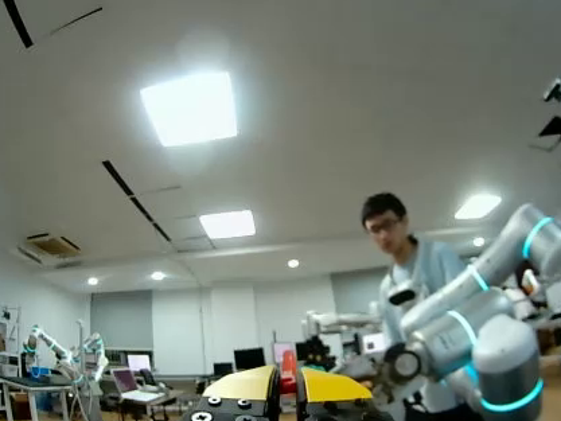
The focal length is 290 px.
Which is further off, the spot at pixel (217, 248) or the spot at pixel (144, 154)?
spot at pixel (217, 248)
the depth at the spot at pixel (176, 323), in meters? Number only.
4.82
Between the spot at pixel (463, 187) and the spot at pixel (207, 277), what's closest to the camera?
spot at pixel (463, 187)
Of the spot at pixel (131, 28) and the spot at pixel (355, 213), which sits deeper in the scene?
spot at pixel (355, 213)
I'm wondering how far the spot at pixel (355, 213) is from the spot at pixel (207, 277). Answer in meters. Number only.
2.78
